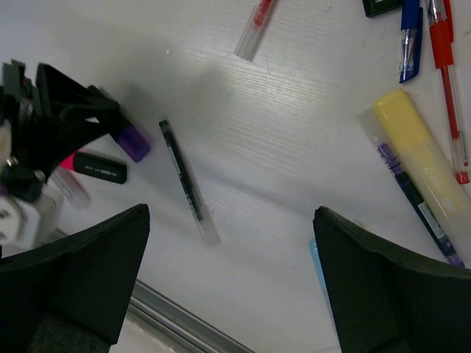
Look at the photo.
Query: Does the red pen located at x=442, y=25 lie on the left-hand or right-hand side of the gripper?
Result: right
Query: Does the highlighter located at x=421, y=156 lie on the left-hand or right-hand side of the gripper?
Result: right
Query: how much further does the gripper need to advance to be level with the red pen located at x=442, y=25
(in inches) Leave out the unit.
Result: 4.7
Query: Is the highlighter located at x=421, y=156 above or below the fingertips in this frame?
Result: above
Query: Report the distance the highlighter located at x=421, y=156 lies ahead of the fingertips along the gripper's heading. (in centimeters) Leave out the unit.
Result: 6.1
